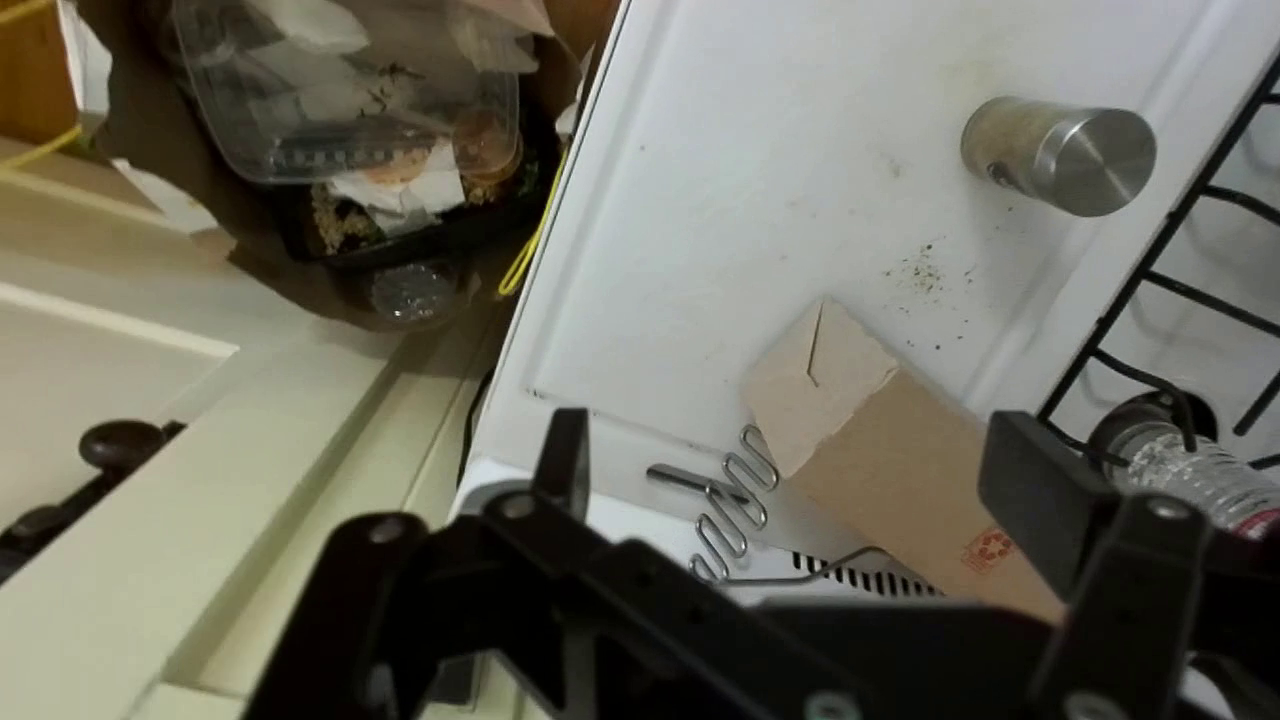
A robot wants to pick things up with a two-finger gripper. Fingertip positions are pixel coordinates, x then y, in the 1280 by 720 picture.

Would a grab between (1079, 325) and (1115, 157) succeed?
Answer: No

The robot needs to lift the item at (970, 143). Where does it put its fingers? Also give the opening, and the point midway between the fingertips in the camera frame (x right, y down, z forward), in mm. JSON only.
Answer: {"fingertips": [[1033, 226], [1097, 78]], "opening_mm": 67, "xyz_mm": [190, -94, 333]}

